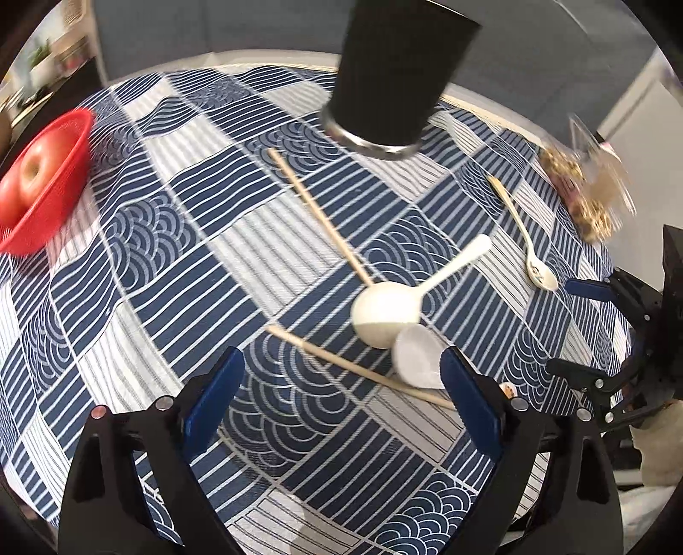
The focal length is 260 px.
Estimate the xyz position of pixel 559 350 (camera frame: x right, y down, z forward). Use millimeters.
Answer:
(270, 86, 227)

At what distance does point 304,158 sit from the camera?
0.24 metres

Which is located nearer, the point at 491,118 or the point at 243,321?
the point at 243,321

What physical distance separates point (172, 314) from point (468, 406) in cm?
19.9

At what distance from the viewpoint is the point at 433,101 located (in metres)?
0.18

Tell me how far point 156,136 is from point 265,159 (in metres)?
0.14

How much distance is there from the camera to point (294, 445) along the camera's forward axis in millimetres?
153

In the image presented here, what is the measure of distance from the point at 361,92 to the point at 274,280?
175 mm

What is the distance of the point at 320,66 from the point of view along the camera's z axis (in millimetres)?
293

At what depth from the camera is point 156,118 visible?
0.683ft

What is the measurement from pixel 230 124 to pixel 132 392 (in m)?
0.28

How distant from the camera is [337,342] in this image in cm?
19.0

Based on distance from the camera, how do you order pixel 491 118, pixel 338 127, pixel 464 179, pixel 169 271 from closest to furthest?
1. pixel 169 271
2. pixel 338 127
3. pixel 464 179
4. pixel 491 118

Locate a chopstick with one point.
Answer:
(354, 369)

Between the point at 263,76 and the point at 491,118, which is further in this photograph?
the point at 491,118

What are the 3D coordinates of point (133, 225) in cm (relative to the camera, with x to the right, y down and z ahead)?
(-18.5, -5.0, 17.6)

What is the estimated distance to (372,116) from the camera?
19.7cm

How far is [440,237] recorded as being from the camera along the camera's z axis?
24.6 centimetres
